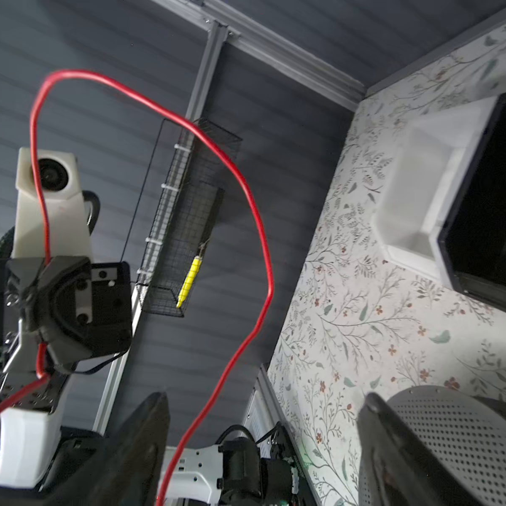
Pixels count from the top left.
The gripper must shift which way to line up with the grey perforated spool, left or right?
right
what's the forward distance to the grey perforated spool from the fingertips along the gripper's axis
Report lengths in inches. A rough figure will do. Number only.
2
Tell me whether the grey perforated spool is above or below the gripper axis in the wrist view, and how far. Report lengths in inches. A rough figure will do. Number only. Use signs: + is down.
5
